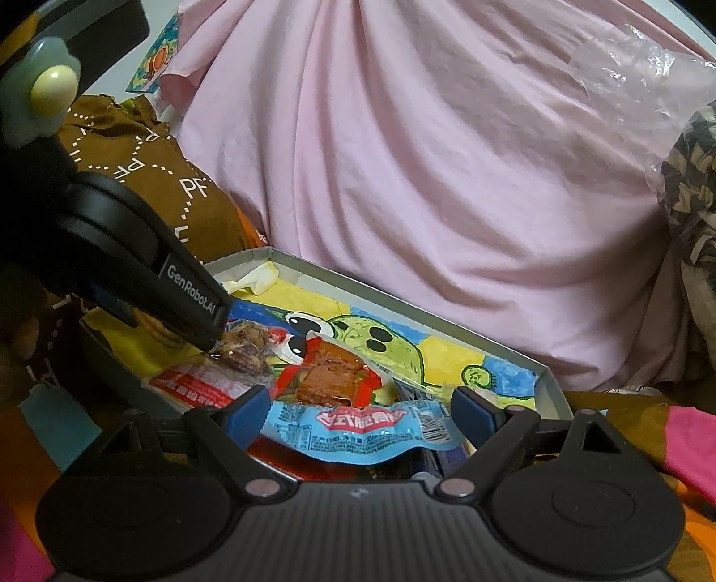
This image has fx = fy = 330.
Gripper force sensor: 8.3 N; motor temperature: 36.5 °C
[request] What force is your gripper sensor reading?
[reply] 8.3 N
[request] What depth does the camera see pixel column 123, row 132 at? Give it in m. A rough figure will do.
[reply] 0.26
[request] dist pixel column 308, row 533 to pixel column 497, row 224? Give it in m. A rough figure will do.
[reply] 0.39
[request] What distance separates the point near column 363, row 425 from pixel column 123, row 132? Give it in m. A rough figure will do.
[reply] 0.38
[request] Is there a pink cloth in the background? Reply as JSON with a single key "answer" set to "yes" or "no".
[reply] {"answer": "yes"}
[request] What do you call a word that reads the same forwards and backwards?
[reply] A palindrome
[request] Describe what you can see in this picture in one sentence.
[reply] A black gripper with blue pads on its fingertips is at a tray of packaged snacks lined with a colourful cartoon print, with a draped pink cloth behind it and another dark device on the left.
